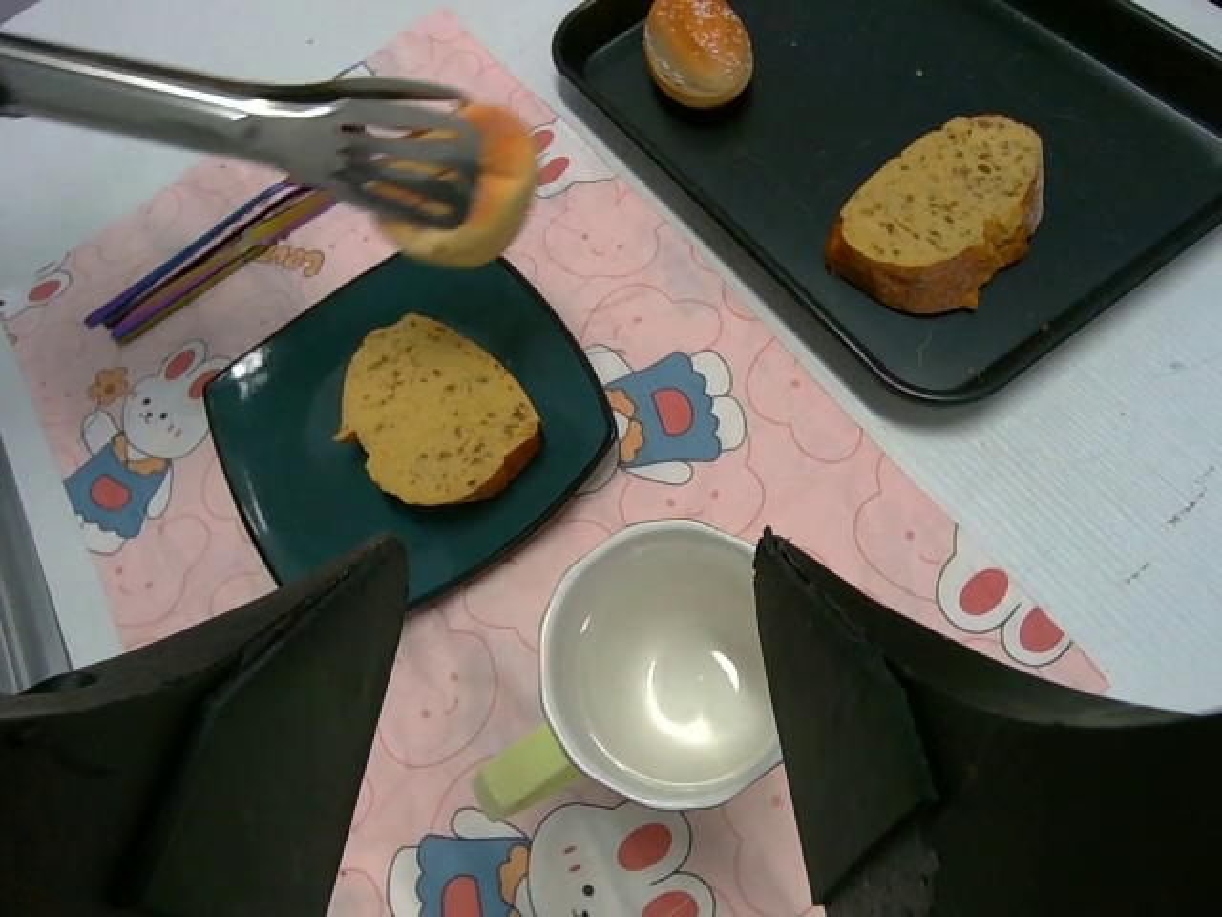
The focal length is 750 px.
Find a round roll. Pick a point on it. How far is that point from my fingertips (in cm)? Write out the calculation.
Where the fingertips would meet: at (579, 553), depth ≈ 14.9 cm
Round roll: at (697, 42), depth ≈ 40.1 cm
Ahead = object depth − fingertip depth = 40.1 − 14.9 = 25.2 cm
Right of the fingertips ≈ 5.3 cm
Down from the fingertips ≈ -24.7 cm
Total distance = √(ahead² + right² + down²) = √(25.2² + 5.3² + (-24.7)²) = 35.7 cm
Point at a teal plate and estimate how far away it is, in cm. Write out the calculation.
Location: (308, 497)
Edge pixels: (253, 535), (564, 327)
Span in the image = √((564 − 253)² + (535 − 327)²) = 374 px
True span ≈ 18.7 cm
Depth = focal length × true span / span in the image = 750 × 18.7 / 374 = 37.5 cm
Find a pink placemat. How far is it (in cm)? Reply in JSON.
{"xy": [736, 444], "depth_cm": 35.7}
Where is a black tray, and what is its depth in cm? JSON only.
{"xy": [1117, 90], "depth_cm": 38.8}
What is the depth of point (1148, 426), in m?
0.325
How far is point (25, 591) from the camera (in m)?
0.405
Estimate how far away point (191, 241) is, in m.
0.477
